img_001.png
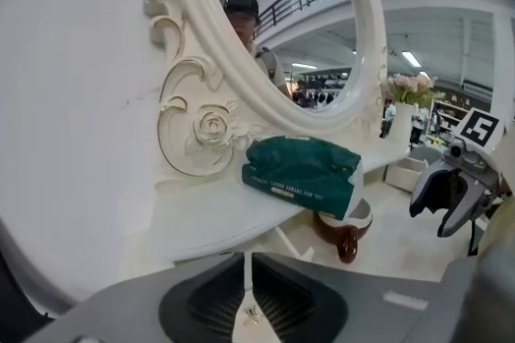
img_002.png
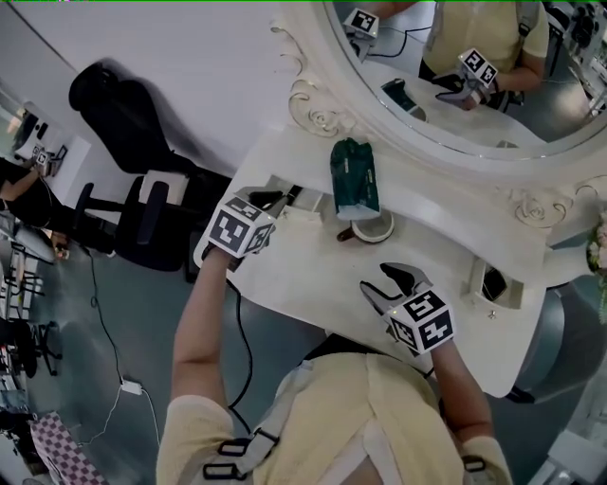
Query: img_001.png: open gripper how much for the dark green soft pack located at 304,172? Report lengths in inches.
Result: 3.3in
